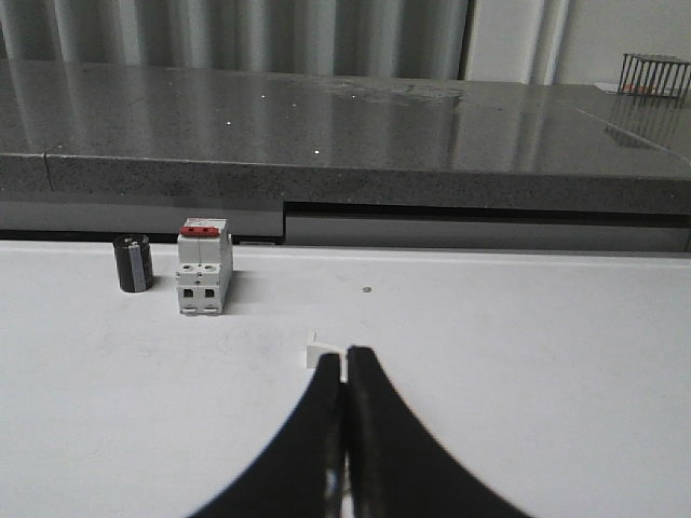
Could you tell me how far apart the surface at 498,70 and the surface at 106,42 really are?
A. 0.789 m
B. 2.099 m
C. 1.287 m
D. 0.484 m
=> A.
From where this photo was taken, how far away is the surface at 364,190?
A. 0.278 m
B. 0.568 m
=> B.
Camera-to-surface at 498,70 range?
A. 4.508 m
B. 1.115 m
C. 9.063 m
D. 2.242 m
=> B.
